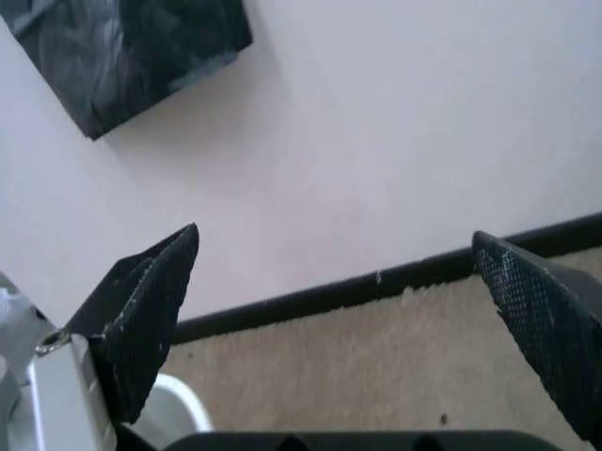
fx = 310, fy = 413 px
Depth check: is pixel (x=44, y=194) in front of pixel (x=42, y=74) from the camera's point of view? -> no
Pixel (x=44, y=194) to pixel (x=377, y=338), how far? -> 64.5cm
Please tell me whether pixel (x=377, y=338) or pixel (x=41, y=39) is farther from the camera. -> pixel (x=377, y=338)
Find the depth of pixel (x=551, y=169). -> 44.2cm
What's the camera depth reading for pixel (x=518, y=225)? -> 49.3cm
I want to know how far pixel (x=414, y=381) is from the camera. -> 48.4cm
